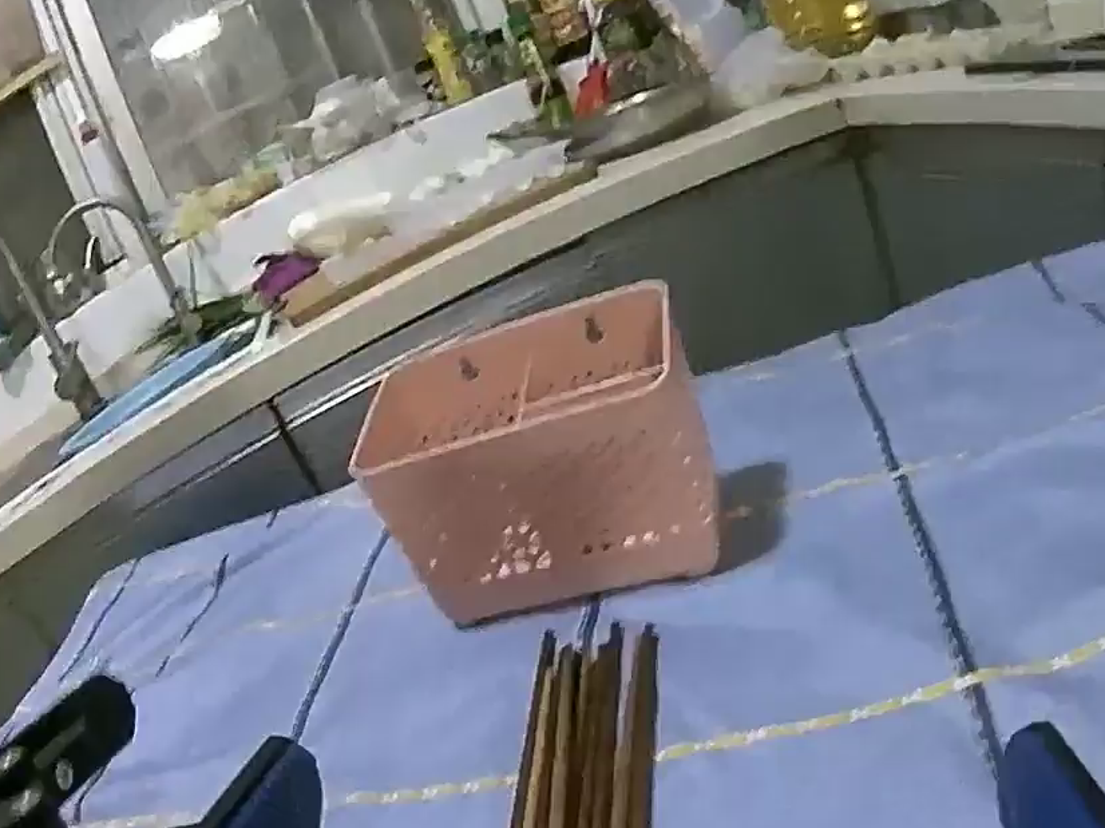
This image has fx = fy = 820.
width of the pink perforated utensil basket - 16.3 centimetres.
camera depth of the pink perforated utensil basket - 36.7 centimetres.
